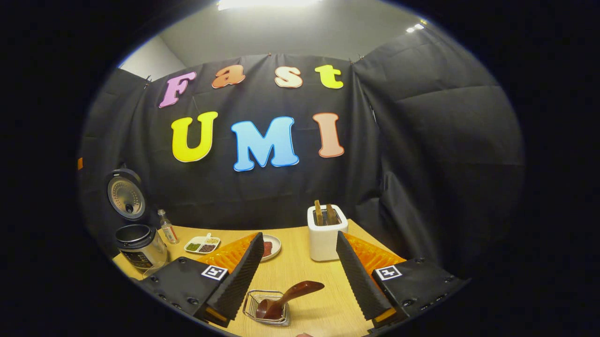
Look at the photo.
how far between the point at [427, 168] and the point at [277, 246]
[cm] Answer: I get 77.4 cm.
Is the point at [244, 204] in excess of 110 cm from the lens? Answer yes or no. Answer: No
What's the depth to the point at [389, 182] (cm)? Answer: Around 78.6 cm.
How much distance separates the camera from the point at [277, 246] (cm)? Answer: Looks like 49.8 cm.
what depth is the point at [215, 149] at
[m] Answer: That's 0.750 m.
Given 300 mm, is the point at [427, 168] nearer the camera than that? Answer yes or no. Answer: No
